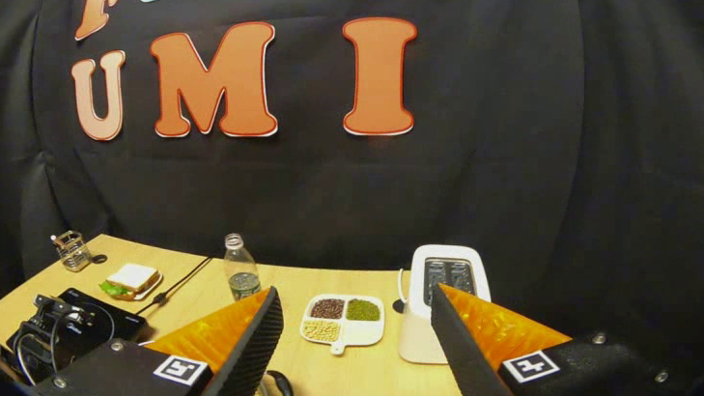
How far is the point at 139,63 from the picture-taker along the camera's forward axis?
61.6 cm

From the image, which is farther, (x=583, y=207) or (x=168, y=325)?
(x=583, y=207)

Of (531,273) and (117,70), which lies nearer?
(117,70)

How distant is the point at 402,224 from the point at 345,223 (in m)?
0.139

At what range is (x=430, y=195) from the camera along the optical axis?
73.4 centimetres

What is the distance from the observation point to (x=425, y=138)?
68.0cm

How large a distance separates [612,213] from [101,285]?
123.7 cm

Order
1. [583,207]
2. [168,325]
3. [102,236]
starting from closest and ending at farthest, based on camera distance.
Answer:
[168,325] → [583,207] → [102,236]

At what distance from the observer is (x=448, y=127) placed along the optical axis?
0.665 m

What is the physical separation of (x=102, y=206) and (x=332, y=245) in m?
0.798

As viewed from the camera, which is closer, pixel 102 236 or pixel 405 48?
pixel 405 48

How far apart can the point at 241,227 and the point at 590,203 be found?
0.905 meters

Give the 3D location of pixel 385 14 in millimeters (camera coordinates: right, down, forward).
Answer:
(74, -440, 569)

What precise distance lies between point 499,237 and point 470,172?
21.4 centimetres

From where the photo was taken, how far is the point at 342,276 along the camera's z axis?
0.735 m

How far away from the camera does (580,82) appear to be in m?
0.587

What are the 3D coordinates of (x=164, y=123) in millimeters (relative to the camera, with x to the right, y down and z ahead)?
(-482, -212, 696)

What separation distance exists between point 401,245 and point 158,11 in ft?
3.048

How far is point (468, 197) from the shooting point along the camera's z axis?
718 millimetres

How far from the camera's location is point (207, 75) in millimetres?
635

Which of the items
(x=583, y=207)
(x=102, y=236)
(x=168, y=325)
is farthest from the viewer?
(x=102, y=236)

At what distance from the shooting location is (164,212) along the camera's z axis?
82.2 centimetres

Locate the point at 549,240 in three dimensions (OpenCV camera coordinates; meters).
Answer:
(0.532, 0.135, 0.734)
